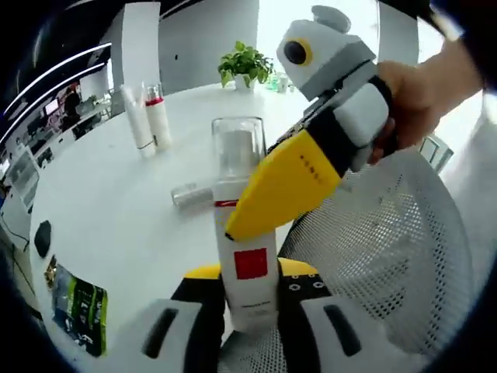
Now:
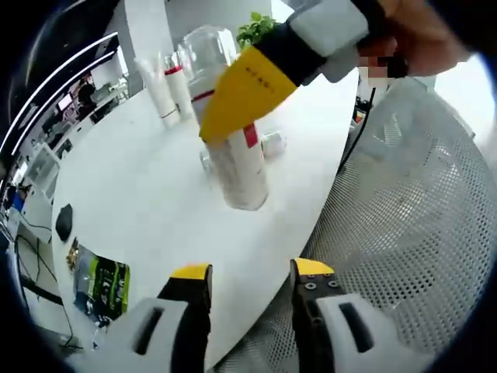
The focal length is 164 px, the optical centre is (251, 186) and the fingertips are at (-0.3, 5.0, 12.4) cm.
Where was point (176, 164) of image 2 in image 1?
[150, 197]
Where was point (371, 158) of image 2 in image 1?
[343, 190]
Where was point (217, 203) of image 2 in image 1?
[185, 238]
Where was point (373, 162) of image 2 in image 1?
[344, 192]
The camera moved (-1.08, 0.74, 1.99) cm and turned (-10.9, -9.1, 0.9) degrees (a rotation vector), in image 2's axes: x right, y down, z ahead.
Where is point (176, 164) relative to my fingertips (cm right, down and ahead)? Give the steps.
In image 1: (150, 197)
Lens distortion: too large to triangulate
Depth by eye ≈ 24.8 cm
Right of the camera ≈ -12.2 cm
Down from the camera ≈ -3.6 cm
From the fingertips = (right, down, depth) − fingertips = (-12.2, -3.6, 24.8) − (-0.3, 5.0, 12.4) = (-11.9, -8.6, 12.4) cm
Would the fingertips close on that exact spot? no
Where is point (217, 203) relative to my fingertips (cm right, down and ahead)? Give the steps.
In image 1: (185, 238)
Lens distortion: small
Without the rotation = (185, 238) rotated by (10.9, 9.1, -0.9) degrees = (216, 204)
Parallax in x = 216 − 217 = -1 px, too small to triangulate
Depth by eye ≈ 19.5 cm
Right of the camera = (x − centre x) × depth ÷ focal length = (217 − 251) × 19.5 ÷ 164 = -4.0 cm
Down from the camera = (y − centre y) × depth ÷ focal length = (203 − 186) × 19.5 ÷ 164 = 2.0 cm
From the fingertips = (right, down, depth) − fingertips = (-4.0, 2.0, 19.5) − (-0.3, 5.0, 12.4) = (-3.7, -3.0, 7.1) cm
Would the fingertips close on that exact spot? no
